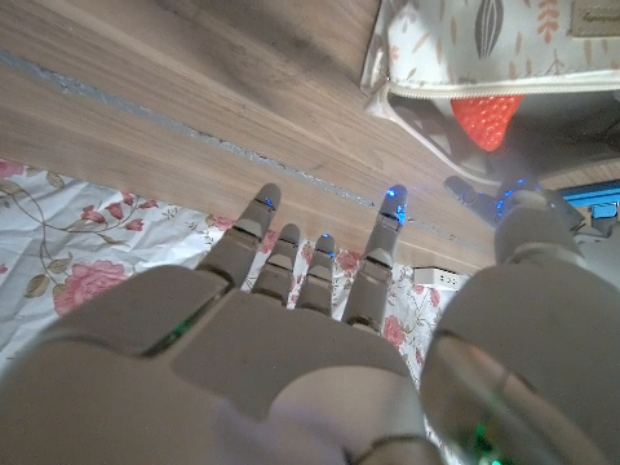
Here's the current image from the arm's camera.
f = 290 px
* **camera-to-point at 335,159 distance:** 29.2 cm
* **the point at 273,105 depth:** 22.8 cm
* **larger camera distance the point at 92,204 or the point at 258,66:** the point at 92,204
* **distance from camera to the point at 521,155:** 19.5 cm
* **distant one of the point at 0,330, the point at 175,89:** the point at 0,330
